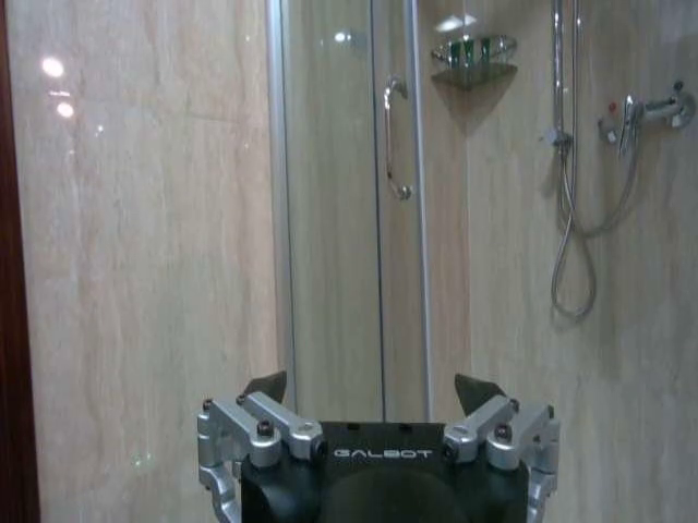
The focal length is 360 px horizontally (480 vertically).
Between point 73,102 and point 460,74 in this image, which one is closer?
point 73,102

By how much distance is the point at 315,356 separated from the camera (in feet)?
2.918

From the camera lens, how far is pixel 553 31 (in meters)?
1.137

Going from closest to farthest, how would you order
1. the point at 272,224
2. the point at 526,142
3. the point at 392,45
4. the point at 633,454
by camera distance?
the point at 392,45 < the point at 272,224 < the point at 633,454 < the point at 526,142

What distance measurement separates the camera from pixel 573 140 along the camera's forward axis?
1.107m

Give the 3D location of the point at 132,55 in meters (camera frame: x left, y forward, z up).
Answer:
(0.465, 0.749, 0.335)

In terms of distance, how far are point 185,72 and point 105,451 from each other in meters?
0.634

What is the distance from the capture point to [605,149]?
104.9 centimetres

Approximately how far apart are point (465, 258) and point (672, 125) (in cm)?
66.2

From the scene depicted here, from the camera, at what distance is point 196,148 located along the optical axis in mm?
824

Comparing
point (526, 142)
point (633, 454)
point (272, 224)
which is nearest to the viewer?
point (272, 224)

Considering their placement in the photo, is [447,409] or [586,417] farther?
[447,409]

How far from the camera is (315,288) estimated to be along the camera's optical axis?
883 mm

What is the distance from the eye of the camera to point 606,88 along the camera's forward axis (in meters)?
1.041

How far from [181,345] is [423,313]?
550mm

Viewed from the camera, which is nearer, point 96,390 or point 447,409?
point 96,390

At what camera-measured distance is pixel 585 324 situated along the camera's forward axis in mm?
1098

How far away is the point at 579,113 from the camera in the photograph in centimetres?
109.8

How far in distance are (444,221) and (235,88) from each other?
0.808 m

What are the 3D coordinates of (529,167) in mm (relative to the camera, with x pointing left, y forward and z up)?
(-607, 1221, 256)

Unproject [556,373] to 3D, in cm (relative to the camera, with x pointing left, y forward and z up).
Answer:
(-66.8, 116.3, -26.2)

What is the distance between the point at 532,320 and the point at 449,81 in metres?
0.716

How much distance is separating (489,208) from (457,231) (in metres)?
0.130
